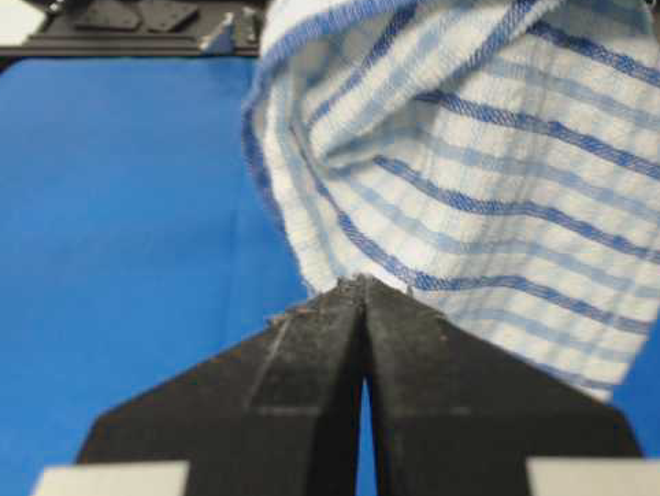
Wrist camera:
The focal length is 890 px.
> need distance the towel at pixel (x=482, y=158) to the spot at pixel (x=611, y=88)
4.5 cm.
> Find the real distance, not the image one, between the spot at pixel (x=13, y=402) and the spot at pixel (x=17, y=91).
33.6 cm.
> Depth-wise, which is further back, the spot at pixel (x=293, y=278) or the towel at pixel (x=482, y=158)?
The spot at pixel (x=293, y=278).
> Distance of the spot at pixel (x=86, y=293) from camera < 24 cm?
Nope.
> In this photo, does the spot at pixel (x=611, y=88) lie less than 50 cm from the point the shot was taken from?
Yep.
> Is the spot at pixel (x=13, y=402) at a shallower depth than the spot at pixel (x=17, y=91)?
Yep.
> the depth at the spot at pixel (x=626, y=10)?
25.5 cm.
